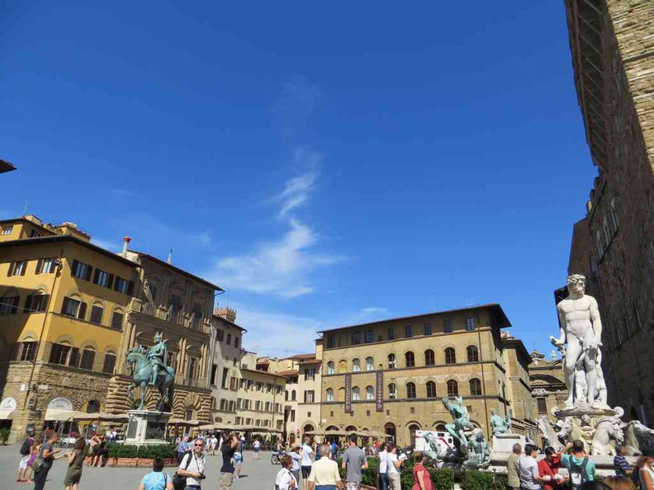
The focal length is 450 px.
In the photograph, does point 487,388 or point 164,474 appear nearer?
point 164,474

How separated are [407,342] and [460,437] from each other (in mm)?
34413

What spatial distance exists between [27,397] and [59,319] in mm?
5070

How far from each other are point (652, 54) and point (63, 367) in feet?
115

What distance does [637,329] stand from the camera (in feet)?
67.1

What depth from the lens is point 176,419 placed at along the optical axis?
34750mm

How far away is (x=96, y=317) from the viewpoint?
32938 millimetres

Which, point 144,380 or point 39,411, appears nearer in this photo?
point 144,380

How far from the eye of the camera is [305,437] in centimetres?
1333

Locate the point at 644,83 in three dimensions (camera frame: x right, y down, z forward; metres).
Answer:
(10.82, -5.50, 15.29)

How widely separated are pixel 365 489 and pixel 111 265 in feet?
95.0

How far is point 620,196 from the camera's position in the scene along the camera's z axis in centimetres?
2098

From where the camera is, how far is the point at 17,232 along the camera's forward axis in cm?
3725

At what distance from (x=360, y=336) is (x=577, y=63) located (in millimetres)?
34530

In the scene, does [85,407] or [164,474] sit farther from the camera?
[85,407]

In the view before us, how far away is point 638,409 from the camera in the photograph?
2095 cm

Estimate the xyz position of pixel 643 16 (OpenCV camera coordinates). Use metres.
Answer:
(11.37, -8.20, 16.11)

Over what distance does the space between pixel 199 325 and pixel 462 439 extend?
35036 millimetres

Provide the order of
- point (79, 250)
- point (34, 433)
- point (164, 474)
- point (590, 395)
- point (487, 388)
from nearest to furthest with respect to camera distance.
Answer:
point (164, 474) → point (590, 395) → point (34, 433) → point (79, 250) → point (487, 388)

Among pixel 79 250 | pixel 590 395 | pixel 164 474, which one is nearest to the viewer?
pixel 164 474

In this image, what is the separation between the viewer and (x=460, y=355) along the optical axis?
41.9 meters

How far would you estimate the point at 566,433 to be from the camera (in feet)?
29.6

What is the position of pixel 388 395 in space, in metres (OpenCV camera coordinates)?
(6.15, 15.06, 44.84)
